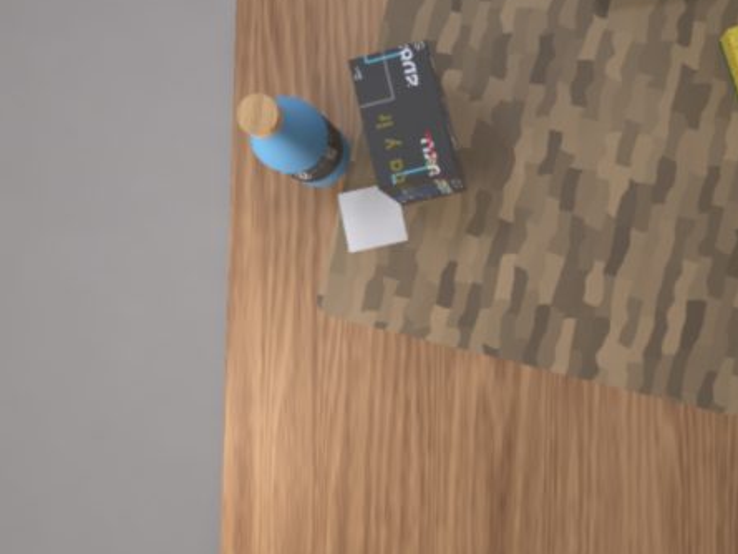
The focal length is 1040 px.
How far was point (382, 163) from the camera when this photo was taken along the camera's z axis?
0.784m

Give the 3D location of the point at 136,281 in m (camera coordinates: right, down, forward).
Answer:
(-0.364, 0.007, 1.627)

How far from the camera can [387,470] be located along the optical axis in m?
0.956

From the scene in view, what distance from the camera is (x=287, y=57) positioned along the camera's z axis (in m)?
0.973

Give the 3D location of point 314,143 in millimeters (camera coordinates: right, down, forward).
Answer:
(-43, -105, 818)

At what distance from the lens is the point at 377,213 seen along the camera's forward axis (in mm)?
955

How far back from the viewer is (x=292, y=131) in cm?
78.6

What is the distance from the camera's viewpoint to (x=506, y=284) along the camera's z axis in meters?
0.941

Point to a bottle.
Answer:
(294, 138)

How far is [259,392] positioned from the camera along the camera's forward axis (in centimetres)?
97.4

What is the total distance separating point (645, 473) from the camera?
92.3cm
